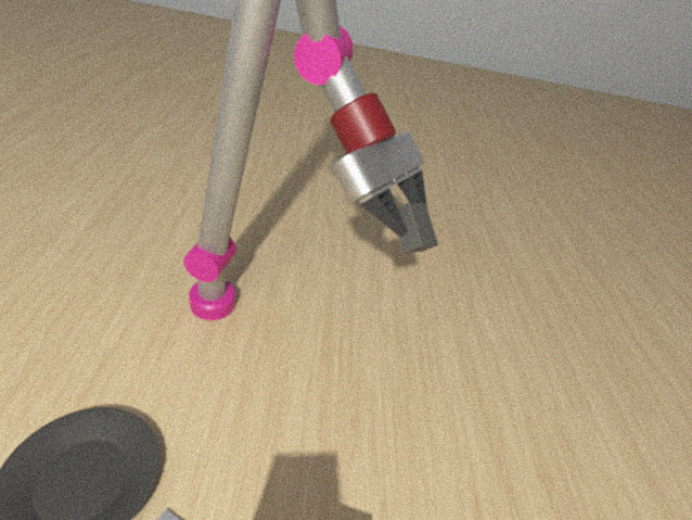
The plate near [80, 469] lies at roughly 0.503 metres from the camera.
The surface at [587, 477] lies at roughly 0.608 metres from the camera.
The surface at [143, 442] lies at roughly 0.529 metres from the camera.
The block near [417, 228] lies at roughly 0.515 metres from the camera.
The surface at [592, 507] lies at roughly 0.576 metres from the camera.
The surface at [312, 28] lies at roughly 0.468 metres from the camera.
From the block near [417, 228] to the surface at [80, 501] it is 0.493 metres.
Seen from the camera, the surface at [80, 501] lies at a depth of 0.479 metres.
